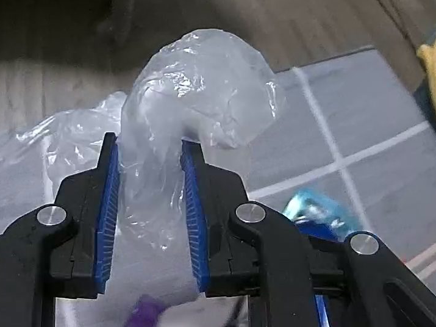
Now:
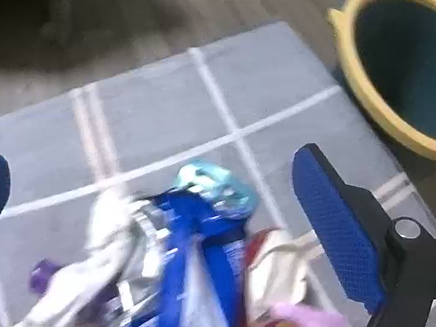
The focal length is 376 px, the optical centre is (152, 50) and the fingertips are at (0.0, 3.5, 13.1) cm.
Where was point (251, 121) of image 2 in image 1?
[353, 150]
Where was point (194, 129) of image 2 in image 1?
[300, 154]
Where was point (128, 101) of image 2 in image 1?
[236, 118]
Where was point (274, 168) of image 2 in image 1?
[375, 201]
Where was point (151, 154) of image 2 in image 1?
[260, 178]
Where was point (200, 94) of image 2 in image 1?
[306, 117]
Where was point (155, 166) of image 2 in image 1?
[265, 191]
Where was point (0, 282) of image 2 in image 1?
[75, 318]
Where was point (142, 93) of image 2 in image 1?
[251, 110]
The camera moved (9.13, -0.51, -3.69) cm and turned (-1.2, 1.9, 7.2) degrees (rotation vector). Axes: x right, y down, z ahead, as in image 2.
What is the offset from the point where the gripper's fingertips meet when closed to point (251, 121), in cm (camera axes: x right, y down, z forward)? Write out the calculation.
Same point in image 1: (353, 150)
Lens distortion: too large to triangulate
Estimated depth ≈ 34.8 cm
Right of the camera ≈ 9.5 cm
Down from the camera ≈ 6.7 cm
Offset = (right, down, depth) − fingertips = (9.5, 6.7, 34.8) − (0.0, 3.5, 13.1) = (9.5, 3.2, 21.7) cm
Between the fingers? no
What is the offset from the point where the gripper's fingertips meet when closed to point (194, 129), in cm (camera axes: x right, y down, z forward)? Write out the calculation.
Same point in image 1: (300, 154)
Lens distortion: too large to triangulate
Estimated depth ≈ 34.7 cm
Right of the camera = (x − centre x) × depth / focal length = (194 − 152) × 34.7 / 376 = 3.9 cm
Down from the camera = (y − centre y) × depth / focal length = (129 − 50) × 34.7 / 376 = 7.3 cm
Offset = (right, down, depth) − fingertips = (3.9, 7.3, 34.7) − (0.0, 3.5, 13.1) = (3.9, 3.8, 21.6) cm
Between the fingers? no
